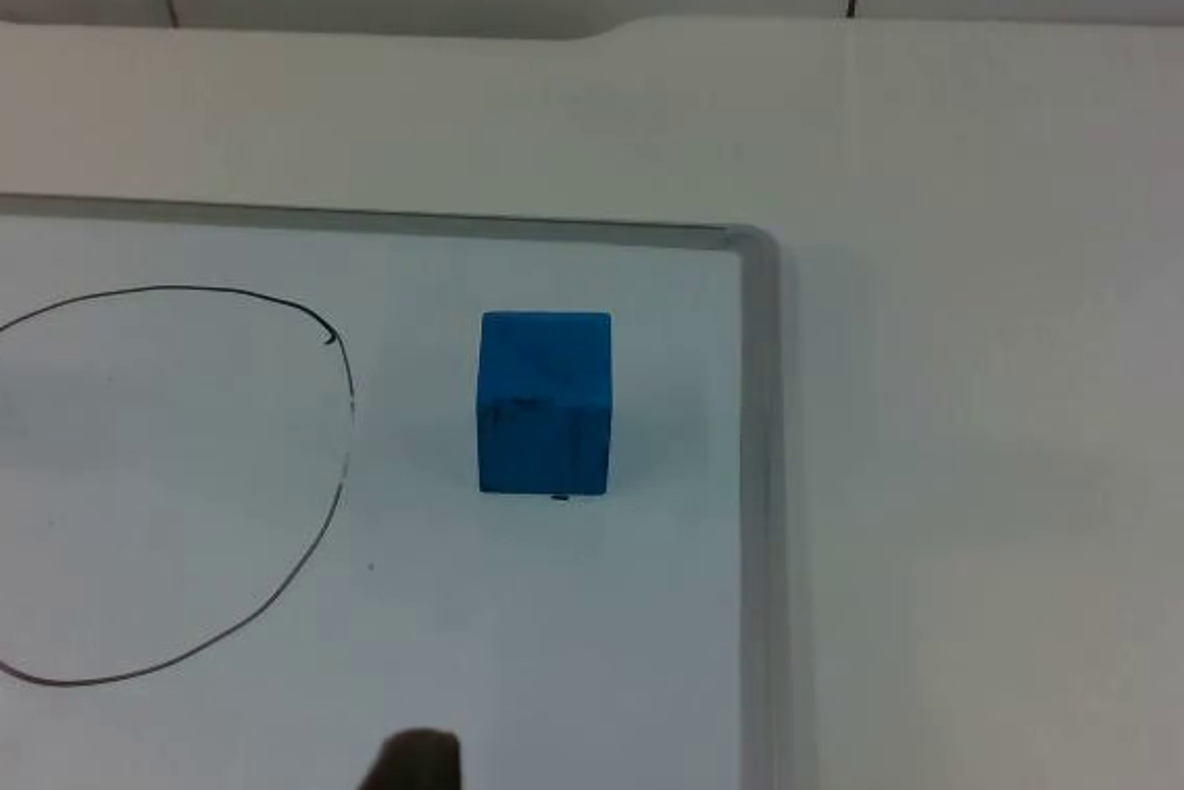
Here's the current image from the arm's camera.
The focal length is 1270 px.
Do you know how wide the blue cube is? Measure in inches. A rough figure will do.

2 inches.

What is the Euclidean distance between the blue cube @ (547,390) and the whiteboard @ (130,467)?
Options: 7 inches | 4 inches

7 inches

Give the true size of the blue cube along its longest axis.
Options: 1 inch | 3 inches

3 inches

